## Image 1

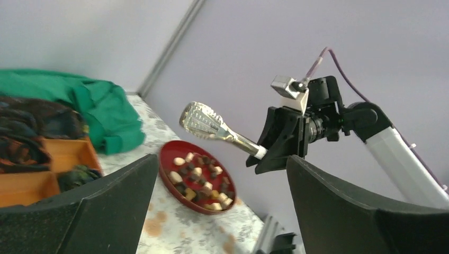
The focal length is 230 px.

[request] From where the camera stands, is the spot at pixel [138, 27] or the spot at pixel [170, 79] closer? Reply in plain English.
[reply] The spot at pixel [138, 27].
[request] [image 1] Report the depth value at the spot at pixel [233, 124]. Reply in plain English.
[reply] 88.2 centimeters, roughly.
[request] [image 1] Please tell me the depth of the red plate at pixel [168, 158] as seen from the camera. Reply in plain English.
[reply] I'd say 71.8 centimeters.
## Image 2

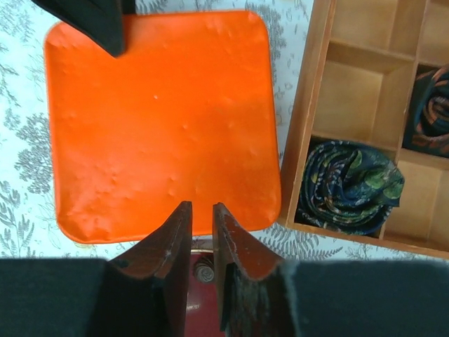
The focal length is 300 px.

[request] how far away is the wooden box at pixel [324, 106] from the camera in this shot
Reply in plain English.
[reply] It's 32.0 centimeters away.
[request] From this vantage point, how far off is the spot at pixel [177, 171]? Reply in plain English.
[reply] Close to 24.7 centimeters.
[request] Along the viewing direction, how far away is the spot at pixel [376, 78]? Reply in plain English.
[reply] That's 32.5 centimeters.
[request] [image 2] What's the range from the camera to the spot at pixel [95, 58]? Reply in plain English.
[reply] It's 24.0 centimeters away.
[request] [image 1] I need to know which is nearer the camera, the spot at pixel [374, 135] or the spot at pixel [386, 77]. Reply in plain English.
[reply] The spot at pixel [374, 135], by the look of it.
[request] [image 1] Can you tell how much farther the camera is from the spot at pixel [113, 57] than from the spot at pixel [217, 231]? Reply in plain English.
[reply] 13.7 centimeters.
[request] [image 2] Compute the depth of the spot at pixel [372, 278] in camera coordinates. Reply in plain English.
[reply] About 3.4 centimeters from the camera.
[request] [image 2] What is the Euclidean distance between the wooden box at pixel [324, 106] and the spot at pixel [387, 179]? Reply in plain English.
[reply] Roughly 10.4 centimeters in a straight line.
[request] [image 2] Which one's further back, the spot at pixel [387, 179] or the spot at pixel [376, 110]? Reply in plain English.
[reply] The spot at pixel [376, 110].
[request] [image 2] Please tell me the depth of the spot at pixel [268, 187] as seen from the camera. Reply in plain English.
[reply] Around 25.1 centimeters.
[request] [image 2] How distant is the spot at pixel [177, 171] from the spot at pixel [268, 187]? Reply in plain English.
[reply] They're about 7.5 centimeters apart.
